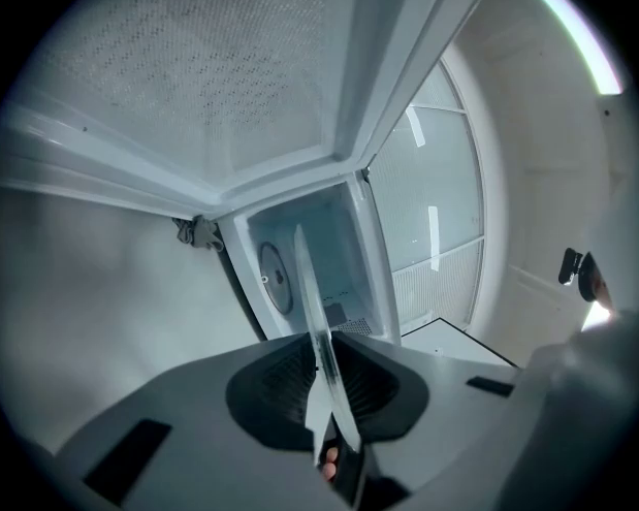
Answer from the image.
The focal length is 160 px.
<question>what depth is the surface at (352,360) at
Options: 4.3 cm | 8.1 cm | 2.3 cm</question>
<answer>8.1 cm</answer>
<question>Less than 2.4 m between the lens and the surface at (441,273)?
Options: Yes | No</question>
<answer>Yes</answer>
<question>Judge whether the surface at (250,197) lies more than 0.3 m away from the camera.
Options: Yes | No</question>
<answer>No</answer>
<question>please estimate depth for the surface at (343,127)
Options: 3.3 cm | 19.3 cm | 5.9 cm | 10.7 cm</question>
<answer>10.7 cm</answer>
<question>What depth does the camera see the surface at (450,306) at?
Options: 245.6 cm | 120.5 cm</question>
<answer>120.5 cm</answer>
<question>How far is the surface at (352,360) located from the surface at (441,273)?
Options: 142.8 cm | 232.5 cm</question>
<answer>142.8 cm</answer>
